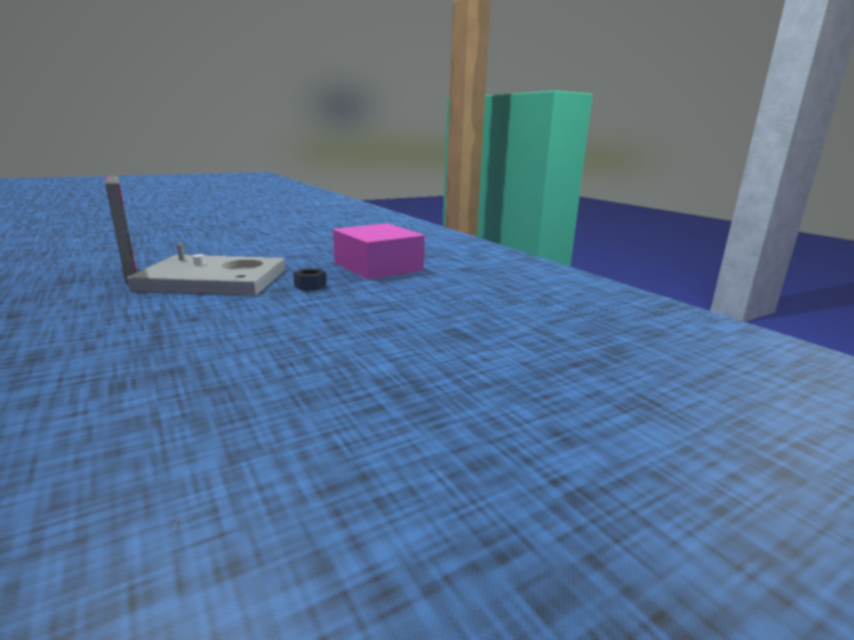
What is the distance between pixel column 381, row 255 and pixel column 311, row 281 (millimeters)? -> About 57 millimetres
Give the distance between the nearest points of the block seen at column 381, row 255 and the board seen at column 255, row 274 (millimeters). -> About 41 millimetres
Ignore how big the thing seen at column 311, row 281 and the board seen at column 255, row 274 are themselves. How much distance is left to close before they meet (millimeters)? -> About 19 millimetres
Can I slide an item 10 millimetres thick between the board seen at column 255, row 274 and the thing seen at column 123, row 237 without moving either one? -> No
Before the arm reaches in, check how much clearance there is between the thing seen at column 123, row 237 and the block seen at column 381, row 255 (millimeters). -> About 139 millimetres
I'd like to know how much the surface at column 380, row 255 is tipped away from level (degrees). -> About 90 deg
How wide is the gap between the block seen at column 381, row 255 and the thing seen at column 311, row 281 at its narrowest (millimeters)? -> About 32 millimetres
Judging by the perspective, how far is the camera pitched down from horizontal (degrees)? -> About 21 deg
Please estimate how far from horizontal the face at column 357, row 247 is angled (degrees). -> About 89 deg
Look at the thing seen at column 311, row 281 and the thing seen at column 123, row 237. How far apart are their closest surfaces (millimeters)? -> About 108 millimetres
